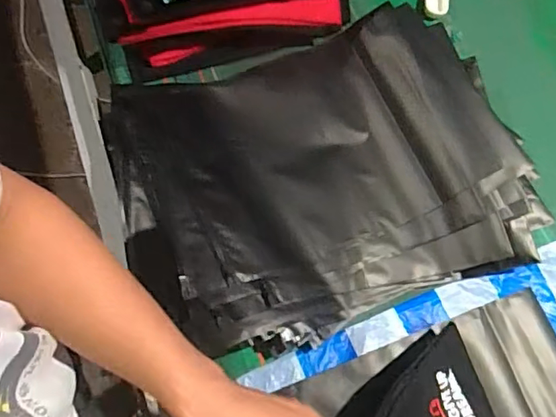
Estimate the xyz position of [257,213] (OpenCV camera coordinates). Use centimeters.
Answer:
(-2.1, 0.4, 58.2)

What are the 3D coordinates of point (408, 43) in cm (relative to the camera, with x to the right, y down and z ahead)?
(15.8, -20.0, 62.1)

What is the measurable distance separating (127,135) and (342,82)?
261mm

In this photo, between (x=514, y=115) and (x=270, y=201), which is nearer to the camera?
(x=270, y=201)

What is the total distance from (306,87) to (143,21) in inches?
7.92

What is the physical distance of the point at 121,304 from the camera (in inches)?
16.26

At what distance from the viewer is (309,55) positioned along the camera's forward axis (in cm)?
66.3

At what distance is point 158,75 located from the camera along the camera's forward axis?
684 millimetres

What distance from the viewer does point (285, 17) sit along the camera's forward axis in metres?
0.639

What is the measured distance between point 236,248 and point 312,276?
8.6 centimetres

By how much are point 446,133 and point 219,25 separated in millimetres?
294

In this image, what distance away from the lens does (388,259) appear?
577mm

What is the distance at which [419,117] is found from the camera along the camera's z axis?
611 millimetres

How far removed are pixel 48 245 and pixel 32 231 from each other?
14mm

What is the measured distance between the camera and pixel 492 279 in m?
0.593

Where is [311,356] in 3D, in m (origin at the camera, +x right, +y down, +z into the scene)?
(0.037, 0.155, 0.570)

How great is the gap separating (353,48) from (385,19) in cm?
6.1

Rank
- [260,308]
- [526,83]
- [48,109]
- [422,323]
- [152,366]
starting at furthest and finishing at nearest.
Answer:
[48,109]
[526,83]
[422,323]
[260,308]
[152,366]

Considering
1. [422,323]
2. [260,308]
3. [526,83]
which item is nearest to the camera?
[260,308]

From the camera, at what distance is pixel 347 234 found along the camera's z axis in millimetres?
586

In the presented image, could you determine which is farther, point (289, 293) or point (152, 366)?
point (289, 293)

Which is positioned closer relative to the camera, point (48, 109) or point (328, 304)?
point (328, 304)

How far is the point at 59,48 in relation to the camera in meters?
0.699
